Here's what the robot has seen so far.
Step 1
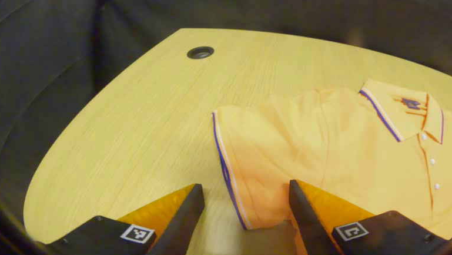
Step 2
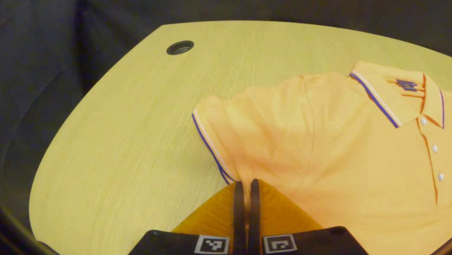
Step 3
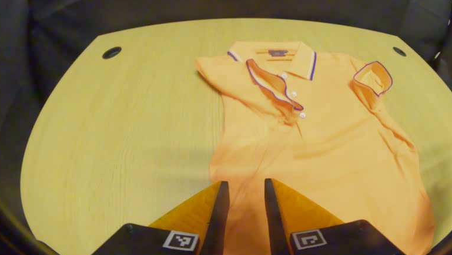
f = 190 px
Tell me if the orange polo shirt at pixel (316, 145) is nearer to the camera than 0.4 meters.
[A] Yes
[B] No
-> [A]
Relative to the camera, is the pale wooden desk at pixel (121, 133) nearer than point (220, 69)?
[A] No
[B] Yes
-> [B]
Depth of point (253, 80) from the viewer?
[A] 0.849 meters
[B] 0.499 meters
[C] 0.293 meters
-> [C]
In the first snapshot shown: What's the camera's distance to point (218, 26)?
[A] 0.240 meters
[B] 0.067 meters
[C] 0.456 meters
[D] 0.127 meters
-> [C]
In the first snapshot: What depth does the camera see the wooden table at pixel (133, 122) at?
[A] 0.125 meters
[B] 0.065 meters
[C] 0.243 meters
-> [C]
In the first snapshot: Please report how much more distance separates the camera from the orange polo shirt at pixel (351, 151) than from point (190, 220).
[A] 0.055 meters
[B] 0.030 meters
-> [A]
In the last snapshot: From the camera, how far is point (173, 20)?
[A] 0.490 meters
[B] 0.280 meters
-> [A]
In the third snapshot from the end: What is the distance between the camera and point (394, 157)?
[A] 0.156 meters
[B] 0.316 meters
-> [A]
